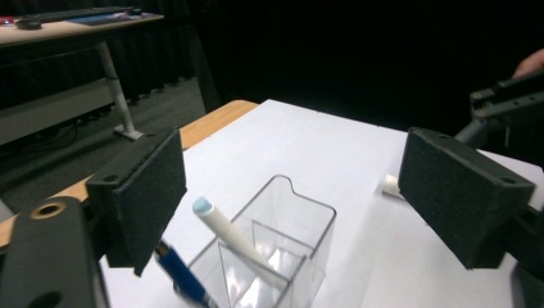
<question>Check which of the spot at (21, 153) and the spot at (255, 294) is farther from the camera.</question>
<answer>spot at (21, 153)</answer>
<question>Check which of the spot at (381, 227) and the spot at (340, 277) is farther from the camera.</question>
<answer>spot at (381, 227)</answer>
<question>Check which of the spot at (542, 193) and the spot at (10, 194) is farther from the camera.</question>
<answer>spot at (10, 194)</answer>
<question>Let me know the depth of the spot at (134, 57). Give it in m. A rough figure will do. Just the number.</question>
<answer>2.21</answer>
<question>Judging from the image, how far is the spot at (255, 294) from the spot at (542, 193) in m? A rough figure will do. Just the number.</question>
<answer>0.41</answer>
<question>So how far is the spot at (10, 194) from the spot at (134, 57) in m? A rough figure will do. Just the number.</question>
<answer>1.27</answer>
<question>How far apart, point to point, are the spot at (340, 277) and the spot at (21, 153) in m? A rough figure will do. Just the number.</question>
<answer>2.23</answer>
